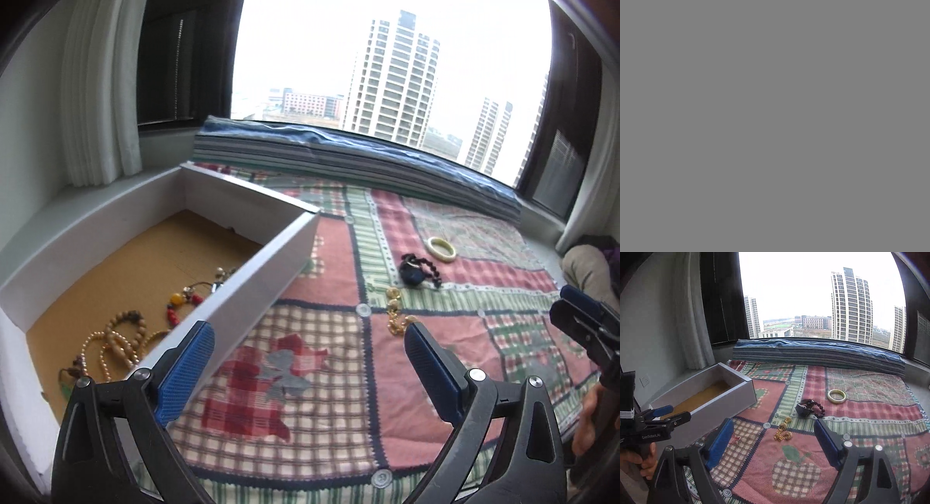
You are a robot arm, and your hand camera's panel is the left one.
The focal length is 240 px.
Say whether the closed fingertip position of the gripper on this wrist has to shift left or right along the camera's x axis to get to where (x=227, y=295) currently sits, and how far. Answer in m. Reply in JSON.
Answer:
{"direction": "left", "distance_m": 0.072}

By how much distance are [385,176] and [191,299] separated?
0.605m

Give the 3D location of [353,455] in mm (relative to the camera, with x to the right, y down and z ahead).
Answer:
(47, 202, 179)

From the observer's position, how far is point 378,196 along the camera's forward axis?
0.632 metres

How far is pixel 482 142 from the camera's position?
691 millimetres

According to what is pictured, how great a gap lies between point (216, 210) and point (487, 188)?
0.857 metres

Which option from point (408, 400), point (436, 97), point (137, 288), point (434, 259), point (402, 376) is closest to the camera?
point (408, 400)

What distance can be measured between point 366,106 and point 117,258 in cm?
82.6

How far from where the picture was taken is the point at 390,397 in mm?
240

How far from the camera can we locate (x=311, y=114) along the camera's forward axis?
0.712 metres

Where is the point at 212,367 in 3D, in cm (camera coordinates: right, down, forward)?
(-10.5, 12.2, 23.0)

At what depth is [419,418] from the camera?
216 millimetres

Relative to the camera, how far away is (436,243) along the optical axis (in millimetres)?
511

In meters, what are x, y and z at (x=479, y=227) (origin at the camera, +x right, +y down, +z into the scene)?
(0.546, -0.092, 0.616)

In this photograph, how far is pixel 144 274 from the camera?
32.0cm

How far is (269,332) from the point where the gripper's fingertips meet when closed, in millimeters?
174

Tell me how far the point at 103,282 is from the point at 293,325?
12.70 inches

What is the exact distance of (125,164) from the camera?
57.6 centimetres

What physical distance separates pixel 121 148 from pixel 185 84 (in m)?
0.310

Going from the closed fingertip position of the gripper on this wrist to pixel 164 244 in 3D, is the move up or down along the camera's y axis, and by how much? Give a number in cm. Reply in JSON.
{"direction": "up", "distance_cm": 5.6}

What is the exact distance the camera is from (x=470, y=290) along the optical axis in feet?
1.298

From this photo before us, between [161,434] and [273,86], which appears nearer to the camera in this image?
[161,434]

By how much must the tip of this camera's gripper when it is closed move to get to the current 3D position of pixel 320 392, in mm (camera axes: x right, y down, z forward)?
(14, 118, 107)

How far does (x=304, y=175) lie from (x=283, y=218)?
1.120 ft

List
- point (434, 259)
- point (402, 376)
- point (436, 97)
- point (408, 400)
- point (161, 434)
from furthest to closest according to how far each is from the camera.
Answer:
point (436, 97)
point (434, 259)
point (402, 376)
point (408, 400)
point (161, 434)

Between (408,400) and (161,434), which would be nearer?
(161,434)

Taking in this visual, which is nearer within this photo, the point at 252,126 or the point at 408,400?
the point at 408,400
